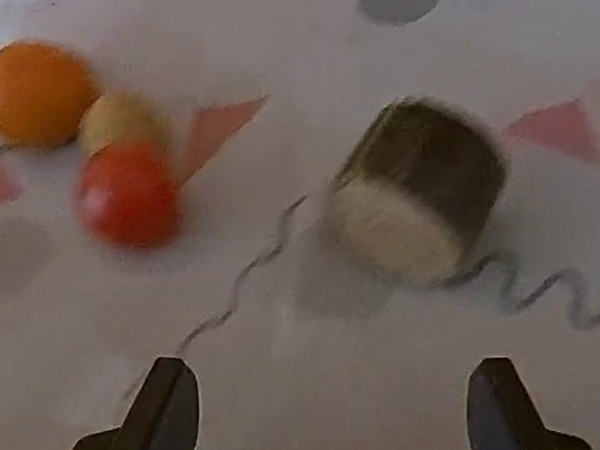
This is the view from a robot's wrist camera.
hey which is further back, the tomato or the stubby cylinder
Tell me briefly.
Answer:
It would be the tomato.
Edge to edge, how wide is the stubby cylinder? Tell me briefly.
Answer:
That'd be about 3.4 centimetres.
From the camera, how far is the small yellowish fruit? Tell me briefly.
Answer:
Maybe 19.5 centimetres.
